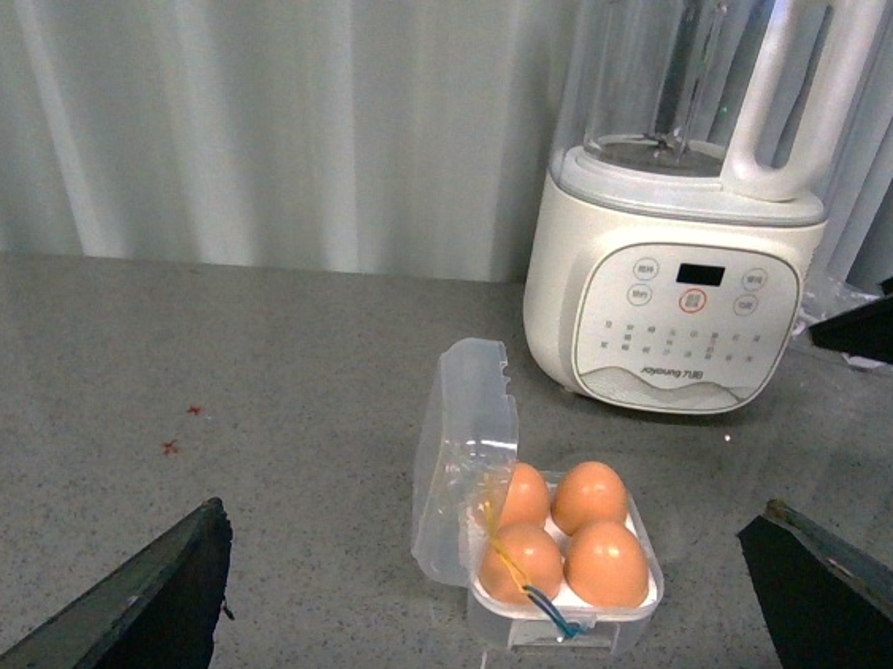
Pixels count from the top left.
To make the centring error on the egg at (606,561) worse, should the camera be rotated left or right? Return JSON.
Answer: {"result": "left"}
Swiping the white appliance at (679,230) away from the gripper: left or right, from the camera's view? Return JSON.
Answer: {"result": "right"}
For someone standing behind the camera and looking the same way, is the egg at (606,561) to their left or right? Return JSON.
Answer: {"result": "right"}
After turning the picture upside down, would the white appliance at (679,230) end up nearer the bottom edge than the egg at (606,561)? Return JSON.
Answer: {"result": "yes"}
